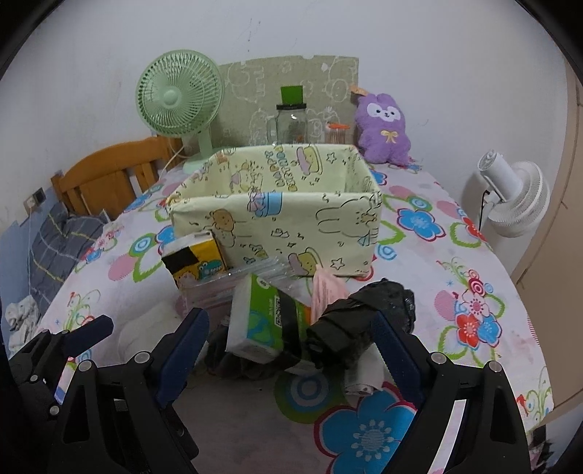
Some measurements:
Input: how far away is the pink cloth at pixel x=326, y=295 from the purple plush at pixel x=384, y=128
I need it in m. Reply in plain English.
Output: The direct distance between the purple plush at pixel x=384, y=128 and the pink cloth at pixel x=326, y=295 works out to 0.464 meters.
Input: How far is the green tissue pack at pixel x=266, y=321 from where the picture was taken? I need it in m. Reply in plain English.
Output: From the viewpoint of this photo, the green tissue pack at pixel x=266, y=321 is 0.131 meters away.
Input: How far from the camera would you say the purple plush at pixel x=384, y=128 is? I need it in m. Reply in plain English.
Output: The purple plush at pixel x=384, y=128 appears at a camera distance of 0.448 meters.
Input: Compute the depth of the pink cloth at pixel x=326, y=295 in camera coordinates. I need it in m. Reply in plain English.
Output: The z-distance from the camera to the pink cloth at pixel x=326, y=295 is 0.190 meters.
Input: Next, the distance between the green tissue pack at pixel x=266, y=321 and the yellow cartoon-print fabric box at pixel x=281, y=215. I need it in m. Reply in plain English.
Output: The straight-line distance between the green tissue pack at pixel x=266, y=321 and the yellow cartoon-print fabric box at pixel x=281, y=215 is 0.087 meters.
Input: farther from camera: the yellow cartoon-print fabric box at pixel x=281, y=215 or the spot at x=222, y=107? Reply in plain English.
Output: From the camera's viewpoint, the farther of the yellow cartoon-print fabric box at pixel x=281, y=215 and the spot at x=222, y=107 is the spot at x=222, y=107.
